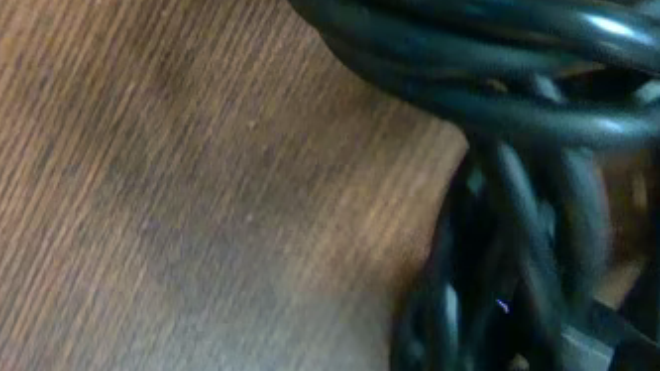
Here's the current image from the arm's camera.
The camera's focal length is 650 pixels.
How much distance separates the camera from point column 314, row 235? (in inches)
Somewhere near 6.1 inches.

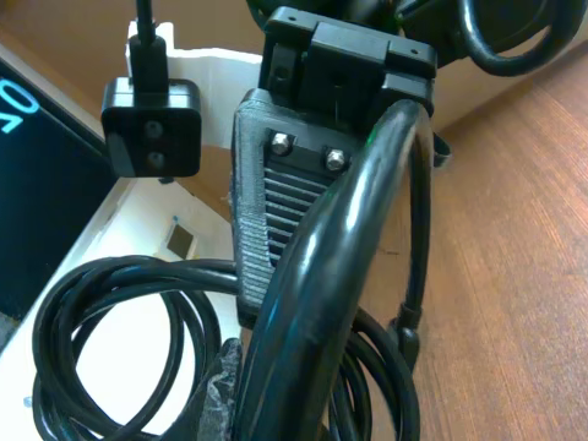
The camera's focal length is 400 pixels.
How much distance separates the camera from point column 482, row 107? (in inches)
Somewhere near 31.4 inches.

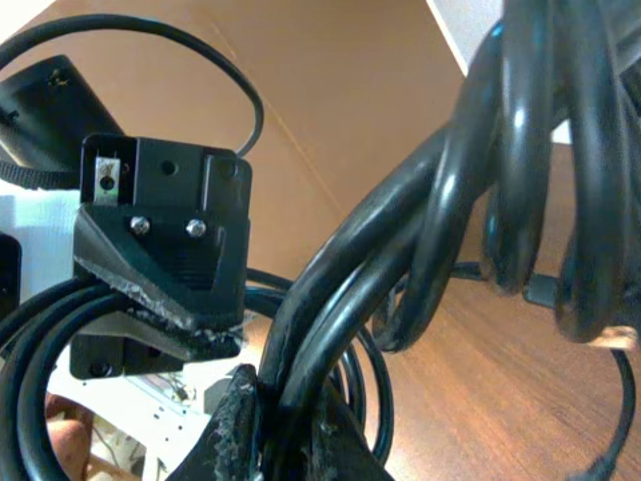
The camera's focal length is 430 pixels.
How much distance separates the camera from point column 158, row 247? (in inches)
Somewhere near 6.0 inches.

